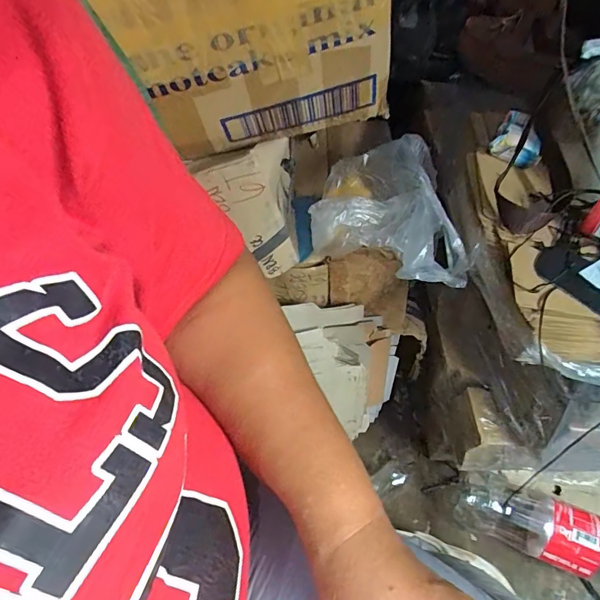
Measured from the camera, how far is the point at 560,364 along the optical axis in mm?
395

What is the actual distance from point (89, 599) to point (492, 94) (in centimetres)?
78.4

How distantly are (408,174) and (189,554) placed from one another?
0.426m

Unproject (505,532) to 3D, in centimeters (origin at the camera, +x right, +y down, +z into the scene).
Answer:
(31.5, 35.4, 65.2)

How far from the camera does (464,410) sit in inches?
25.12

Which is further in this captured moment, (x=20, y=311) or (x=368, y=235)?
(x=368, y=235)

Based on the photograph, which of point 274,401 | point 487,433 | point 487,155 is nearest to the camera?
point 274,401

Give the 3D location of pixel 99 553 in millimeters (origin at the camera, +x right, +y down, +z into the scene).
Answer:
(-59, 76, 133)

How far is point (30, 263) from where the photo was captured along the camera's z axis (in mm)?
140

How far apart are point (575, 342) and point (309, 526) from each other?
0.315 m

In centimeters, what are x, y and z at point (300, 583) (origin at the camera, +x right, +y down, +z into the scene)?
(0.1, 17.3, 26.6)

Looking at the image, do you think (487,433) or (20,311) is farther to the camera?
(487,433)

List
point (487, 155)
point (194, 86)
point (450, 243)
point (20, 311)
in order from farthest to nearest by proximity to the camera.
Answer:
point (487, 155) > point (450, 243) > point (194, 86) > point (20, 311)

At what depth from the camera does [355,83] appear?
1.430 ft

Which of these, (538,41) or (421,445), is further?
(421,445)

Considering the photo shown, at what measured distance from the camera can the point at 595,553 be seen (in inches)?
23.34

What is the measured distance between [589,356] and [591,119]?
241 mm

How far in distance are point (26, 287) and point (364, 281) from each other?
49.1 cm

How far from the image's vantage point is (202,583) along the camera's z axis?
0.622 feet

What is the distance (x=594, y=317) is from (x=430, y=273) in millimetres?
155

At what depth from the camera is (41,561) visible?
12.2 centimetres

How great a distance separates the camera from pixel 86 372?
0.151m

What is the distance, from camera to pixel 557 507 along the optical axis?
2.084ft
